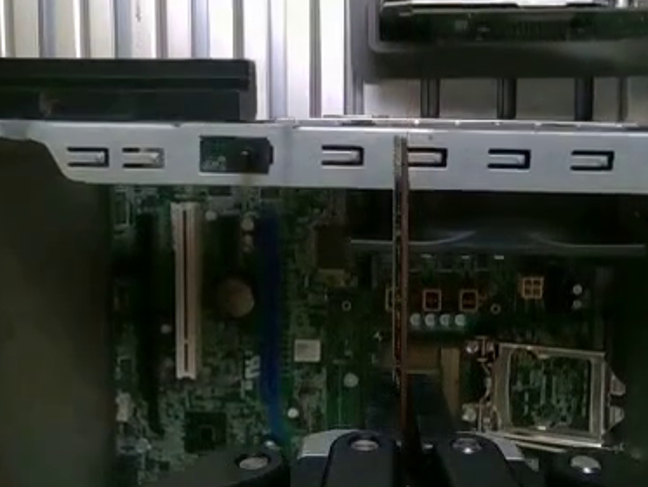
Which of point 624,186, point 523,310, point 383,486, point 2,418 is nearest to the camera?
point 383,486

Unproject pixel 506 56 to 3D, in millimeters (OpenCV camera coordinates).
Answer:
(91, -93, 331)

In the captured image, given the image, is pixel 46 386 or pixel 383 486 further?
pixel 46 386

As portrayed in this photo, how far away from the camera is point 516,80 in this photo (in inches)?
13.32

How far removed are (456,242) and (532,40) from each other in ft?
0.57

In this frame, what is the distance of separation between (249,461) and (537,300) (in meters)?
0.26

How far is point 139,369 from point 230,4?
0.629 feet

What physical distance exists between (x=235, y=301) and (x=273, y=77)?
114 mm

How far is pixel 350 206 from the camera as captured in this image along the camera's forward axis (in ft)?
1.12

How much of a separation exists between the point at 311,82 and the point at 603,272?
175mm

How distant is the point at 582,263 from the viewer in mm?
339

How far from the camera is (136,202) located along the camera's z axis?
0.35 meters

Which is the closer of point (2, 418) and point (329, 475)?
point (329, 475)

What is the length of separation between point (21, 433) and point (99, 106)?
0.12 metres

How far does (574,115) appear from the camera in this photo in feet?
1.11

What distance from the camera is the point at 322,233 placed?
34.5cm

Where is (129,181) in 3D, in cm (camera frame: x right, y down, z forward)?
(-5.2, -1.7, 18.6)

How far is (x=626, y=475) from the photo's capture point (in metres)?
0.11

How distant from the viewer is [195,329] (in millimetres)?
343

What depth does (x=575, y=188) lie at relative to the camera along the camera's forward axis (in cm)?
17.8

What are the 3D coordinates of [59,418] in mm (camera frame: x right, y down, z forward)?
(-106, 70, 287)

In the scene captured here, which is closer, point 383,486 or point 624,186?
point 383,486

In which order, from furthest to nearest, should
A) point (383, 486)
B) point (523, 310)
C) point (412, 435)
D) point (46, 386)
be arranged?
point (523, 310), point (46, 386), point (412, 435), point (383, 486)
